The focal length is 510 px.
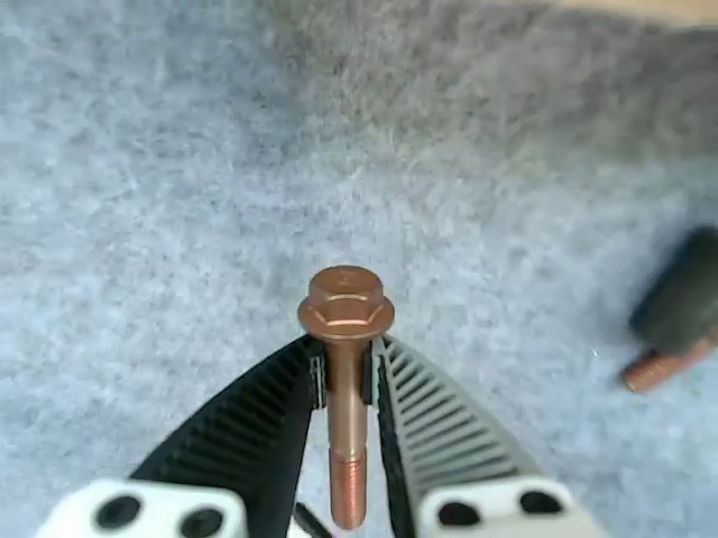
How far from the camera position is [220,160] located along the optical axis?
0.433ft

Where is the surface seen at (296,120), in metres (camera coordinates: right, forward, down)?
(-0.015, 0.125, -0.037)

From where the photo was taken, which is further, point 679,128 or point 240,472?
point 679,128

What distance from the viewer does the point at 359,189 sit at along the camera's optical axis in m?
0.134

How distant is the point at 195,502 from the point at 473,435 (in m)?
0.047

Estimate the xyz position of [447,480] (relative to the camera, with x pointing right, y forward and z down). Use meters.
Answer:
(0.014, 0.080, 0.033)

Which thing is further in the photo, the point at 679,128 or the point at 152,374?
the point at 152,374

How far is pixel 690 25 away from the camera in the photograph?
0.106m

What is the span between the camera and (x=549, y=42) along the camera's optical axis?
0.365 ft

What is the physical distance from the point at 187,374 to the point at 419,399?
0.107 m

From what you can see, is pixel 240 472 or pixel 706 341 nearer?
pixel 240 472

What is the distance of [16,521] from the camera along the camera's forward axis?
0.804 feet

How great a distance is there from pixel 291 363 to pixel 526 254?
73 mm

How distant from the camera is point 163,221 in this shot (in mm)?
144

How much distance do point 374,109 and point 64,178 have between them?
87mm

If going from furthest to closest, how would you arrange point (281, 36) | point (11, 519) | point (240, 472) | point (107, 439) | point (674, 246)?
point (11, 519)
point (107, 439)
point (674, 246)
point (281, 36)
point (240, 472)

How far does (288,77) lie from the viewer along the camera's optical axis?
0.119 metres

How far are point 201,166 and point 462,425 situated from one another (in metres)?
0.092

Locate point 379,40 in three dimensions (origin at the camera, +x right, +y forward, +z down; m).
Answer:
(0.005, 0.114, -0.051)

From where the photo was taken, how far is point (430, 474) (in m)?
0.081

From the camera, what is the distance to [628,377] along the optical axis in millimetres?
156

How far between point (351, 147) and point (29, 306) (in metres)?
0.121

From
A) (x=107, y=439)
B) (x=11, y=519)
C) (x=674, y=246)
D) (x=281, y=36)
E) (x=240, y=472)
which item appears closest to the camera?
(x=240, y=472)
